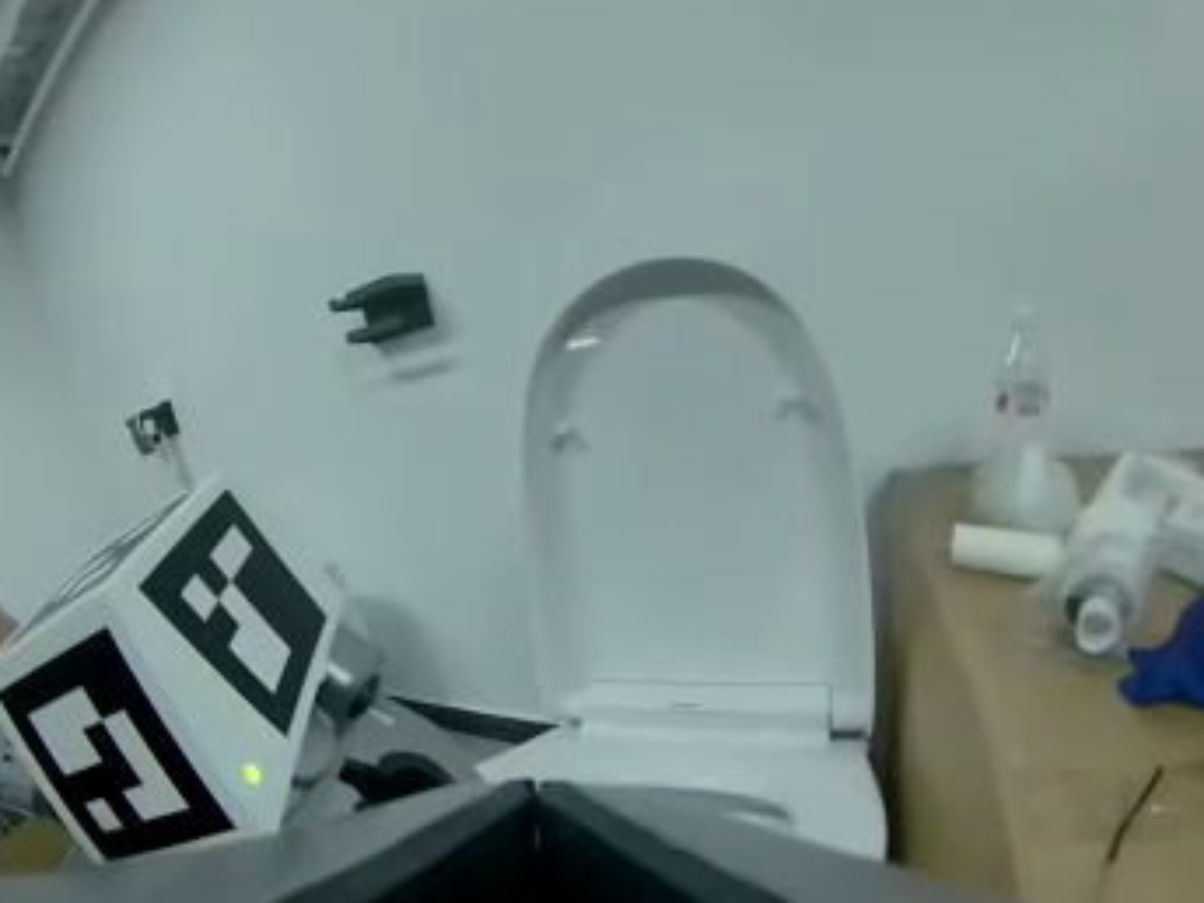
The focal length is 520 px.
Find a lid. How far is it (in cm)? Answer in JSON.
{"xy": [694, 498], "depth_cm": 56.8}
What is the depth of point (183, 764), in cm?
9.3
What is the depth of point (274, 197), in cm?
100.2
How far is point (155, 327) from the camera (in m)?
1.384
